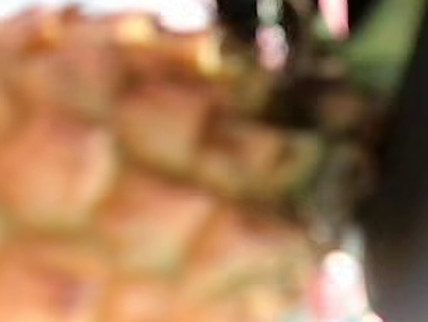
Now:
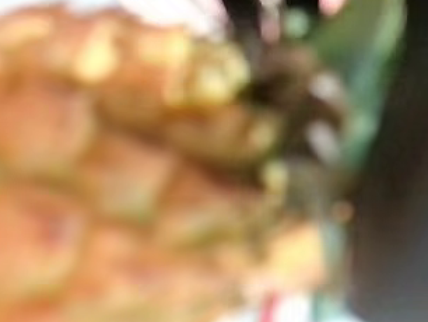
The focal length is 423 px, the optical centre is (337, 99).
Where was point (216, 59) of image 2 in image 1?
moved
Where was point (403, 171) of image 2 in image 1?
on the gripper
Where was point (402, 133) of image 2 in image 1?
on the gripper
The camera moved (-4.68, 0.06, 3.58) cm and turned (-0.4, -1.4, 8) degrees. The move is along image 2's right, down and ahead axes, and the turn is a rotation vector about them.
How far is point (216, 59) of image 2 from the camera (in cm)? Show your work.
In image 1: it moved, so can't triangulate
Depth by eye ~ 8.9 cm
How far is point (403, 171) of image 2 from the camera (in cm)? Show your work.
In image 1: it moves with the camera, so can't triangulate
Depth by eye ~ 6.5 cm
